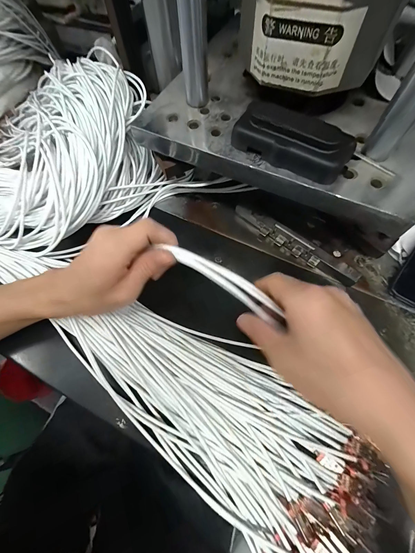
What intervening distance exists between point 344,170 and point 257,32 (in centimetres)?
13.4

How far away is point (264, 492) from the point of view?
0.21 m

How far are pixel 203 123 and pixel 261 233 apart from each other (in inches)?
5.83

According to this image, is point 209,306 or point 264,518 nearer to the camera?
point 264,518

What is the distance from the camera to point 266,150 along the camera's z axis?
0.746ft

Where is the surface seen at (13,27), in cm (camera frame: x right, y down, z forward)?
(-36.7, -47.2, 47.1)

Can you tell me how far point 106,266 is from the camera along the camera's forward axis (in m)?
0.20

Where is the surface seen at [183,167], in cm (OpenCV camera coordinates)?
(-2.8, -12.6, 28.8)

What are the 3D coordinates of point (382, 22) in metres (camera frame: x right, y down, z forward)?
(0.128, -0.186, 0.183)

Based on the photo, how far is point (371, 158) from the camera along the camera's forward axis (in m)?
0.23

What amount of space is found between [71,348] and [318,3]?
0.37m

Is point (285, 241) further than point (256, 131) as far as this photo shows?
Yes

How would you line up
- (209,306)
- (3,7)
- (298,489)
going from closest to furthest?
(298,489) → (209,306) → (3,7)

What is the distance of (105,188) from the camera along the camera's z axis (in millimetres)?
306

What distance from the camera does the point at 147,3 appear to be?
0.863 ft

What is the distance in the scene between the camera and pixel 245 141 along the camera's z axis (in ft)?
0.76

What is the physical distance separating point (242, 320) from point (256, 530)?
0.17 metres

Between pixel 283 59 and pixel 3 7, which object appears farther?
pixel 3 7

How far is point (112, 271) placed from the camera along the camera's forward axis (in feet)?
0.68

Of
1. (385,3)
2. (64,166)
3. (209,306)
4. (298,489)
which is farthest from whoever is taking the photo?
(209,306)

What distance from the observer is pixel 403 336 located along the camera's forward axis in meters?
0.28

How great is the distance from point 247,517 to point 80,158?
38.7 centimetres

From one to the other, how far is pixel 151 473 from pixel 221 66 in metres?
0.56
